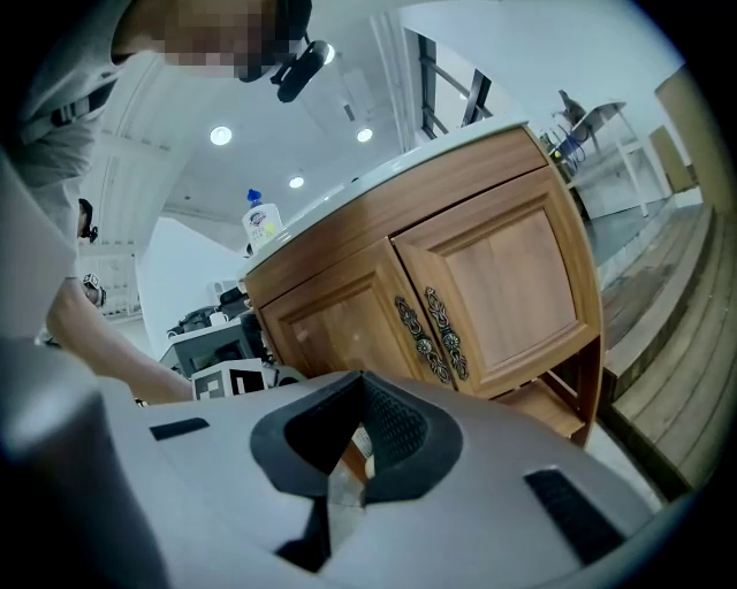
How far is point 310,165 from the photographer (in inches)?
180.83

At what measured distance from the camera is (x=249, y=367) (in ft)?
0.57

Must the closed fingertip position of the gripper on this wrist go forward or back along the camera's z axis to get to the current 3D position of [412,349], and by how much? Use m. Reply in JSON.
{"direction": "forward", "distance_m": 0.130}

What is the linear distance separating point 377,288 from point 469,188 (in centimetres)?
18.8

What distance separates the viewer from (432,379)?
0.761 feet

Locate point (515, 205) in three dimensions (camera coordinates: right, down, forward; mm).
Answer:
(199, -114, 175)

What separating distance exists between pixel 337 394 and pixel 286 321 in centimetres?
25.4

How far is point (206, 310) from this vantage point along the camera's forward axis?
1.98m

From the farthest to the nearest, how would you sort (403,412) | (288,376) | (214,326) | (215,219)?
(215,219)
(214,326)
(288,376)
(403,412)

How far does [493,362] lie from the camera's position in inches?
8.36

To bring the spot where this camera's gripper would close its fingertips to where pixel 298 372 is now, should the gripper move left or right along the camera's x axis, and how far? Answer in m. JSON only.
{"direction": "left", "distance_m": 0.111}

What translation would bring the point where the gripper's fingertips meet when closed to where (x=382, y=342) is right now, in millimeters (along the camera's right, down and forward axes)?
(33, 25, 149)

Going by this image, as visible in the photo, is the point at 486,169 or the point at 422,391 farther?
the point at 486,169

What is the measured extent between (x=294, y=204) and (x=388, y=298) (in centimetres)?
680.0

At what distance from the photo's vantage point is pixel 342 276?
9.94 inches

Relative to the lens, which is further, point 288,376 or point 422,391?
point 288,376

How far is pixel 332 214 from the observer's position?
0.810 feet

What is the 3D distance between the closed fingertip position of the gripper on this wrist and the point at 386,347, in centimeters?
15.7

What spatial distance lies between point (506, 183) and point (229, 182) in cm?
607.9

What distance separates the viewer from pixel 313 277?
0.878 feet

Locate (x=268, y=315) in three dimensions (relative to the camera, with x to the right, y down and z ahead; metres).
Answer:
(-0.184, 0.048, 0.305)

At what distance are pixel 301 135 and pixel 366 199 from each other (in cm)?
538.9

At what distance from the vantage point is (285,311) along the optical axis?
292 millimetres

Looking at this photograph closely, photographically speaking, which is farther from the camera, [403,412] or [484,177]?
[484,177]

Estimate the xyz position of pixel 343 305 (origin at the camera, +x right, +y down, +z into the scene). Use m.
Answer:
(-0.034, 0.023, 0.265)

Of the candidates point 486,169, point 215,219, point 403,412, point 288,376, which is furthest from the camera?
point 215,219

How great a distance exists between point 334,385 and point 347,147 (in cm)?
635.0
